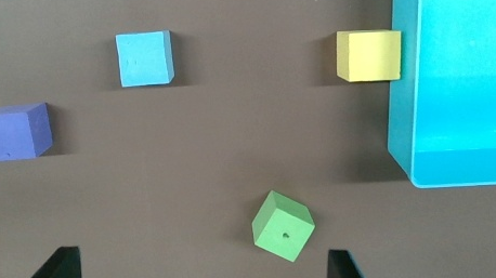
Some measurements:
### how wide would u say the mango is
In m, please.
This image doesn't seem to have a mango in it.

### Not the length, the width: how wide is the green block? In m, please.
It measures about 0.079 metres.

